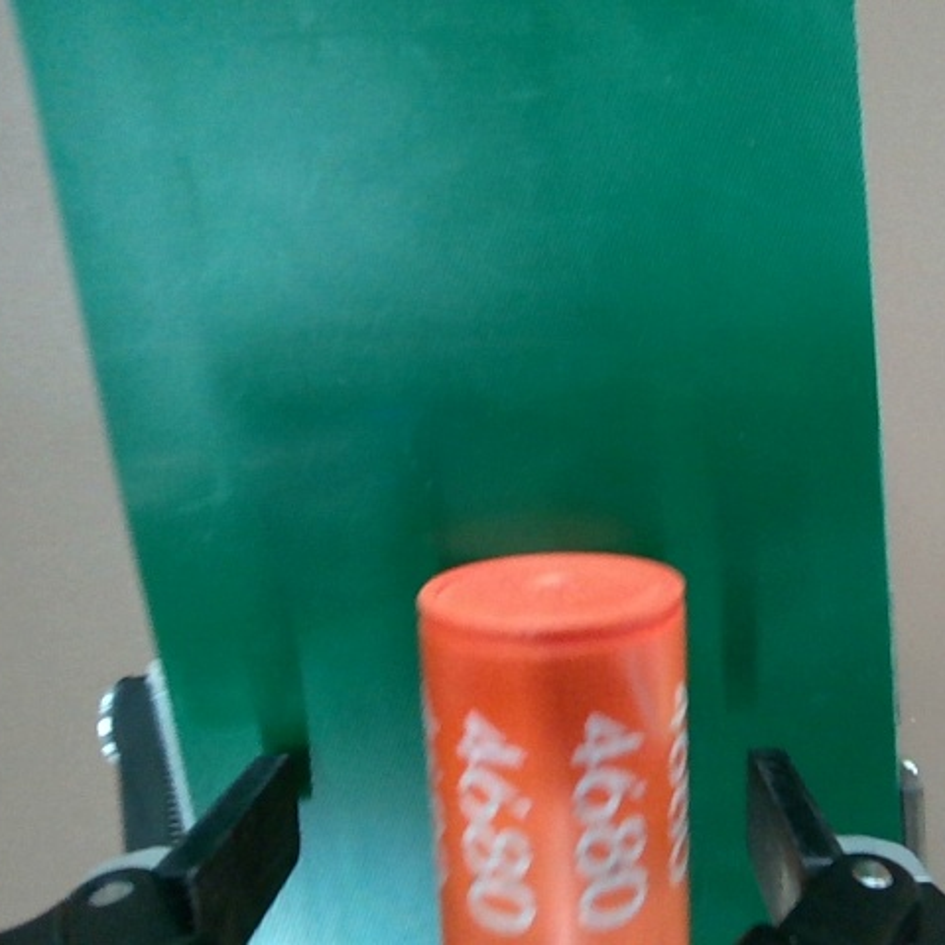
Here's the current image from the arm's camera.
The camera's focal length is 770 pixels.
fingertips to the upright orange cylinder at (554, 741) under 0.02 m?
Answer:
No.
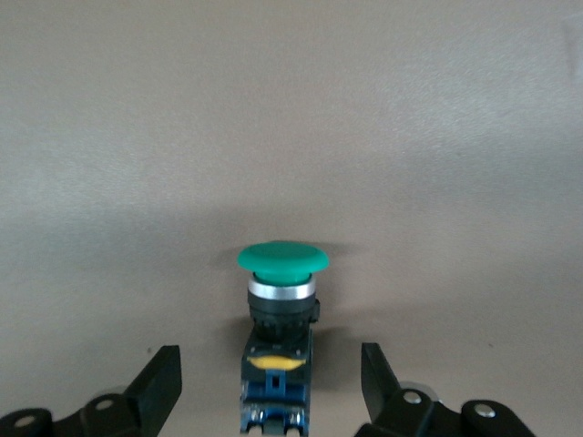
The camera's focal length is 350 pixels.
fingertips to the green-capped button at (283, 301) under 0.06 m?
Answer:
Yes.
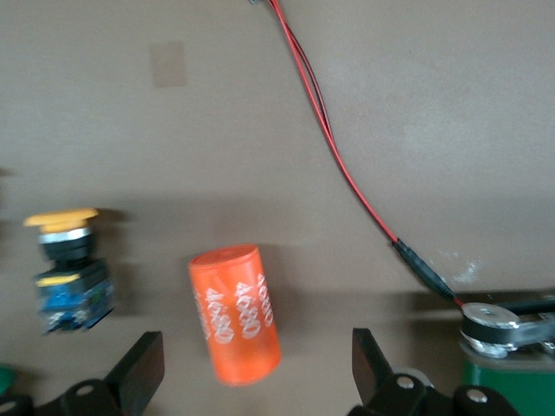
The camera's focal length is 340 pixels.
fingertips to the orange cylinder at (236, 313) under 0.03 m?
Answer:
No.
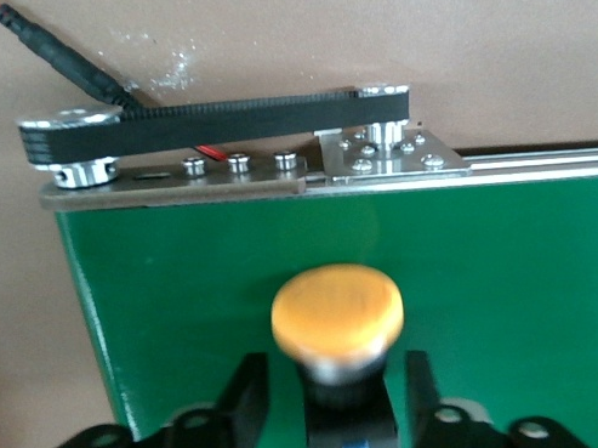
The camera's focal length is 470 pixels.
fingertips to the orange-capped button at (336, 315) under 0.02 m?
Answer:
No.
